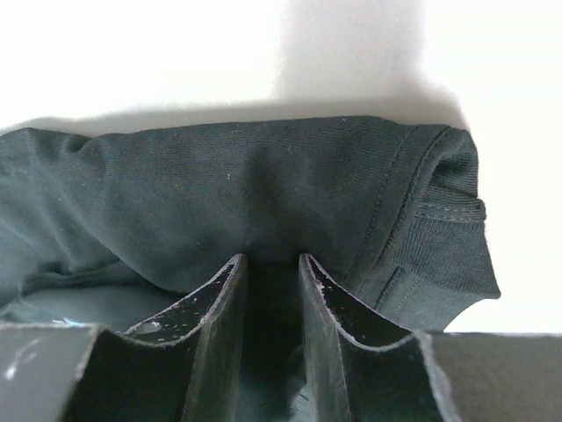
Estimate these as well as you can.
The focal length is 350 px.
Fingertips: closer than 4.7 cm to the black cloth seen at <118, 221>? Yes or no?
No.
